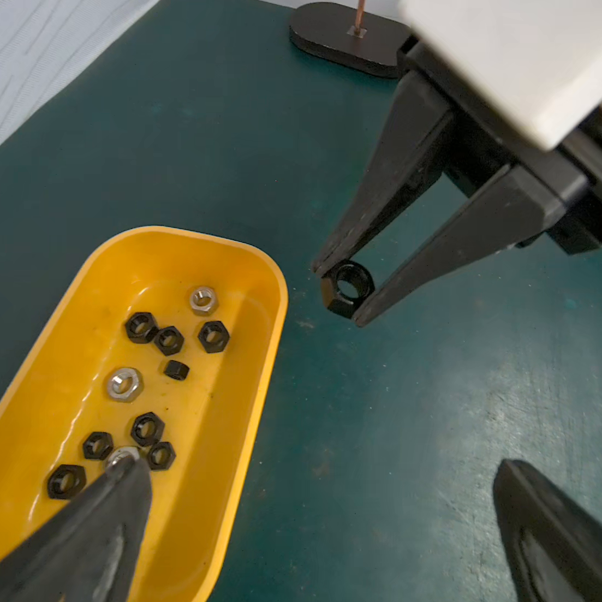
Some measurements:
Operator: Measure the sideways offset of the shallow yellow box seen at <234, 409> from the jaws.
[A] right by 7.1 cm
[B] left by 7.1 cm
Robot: [B] left by 7.1 cm
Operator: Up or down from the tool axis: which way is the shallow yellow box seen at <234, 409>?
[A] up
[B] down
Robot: [B] down
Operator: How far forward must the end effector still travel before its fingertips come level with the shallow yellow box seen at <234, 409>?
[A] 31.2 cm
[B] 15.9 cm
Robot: [B] 15.9 cm
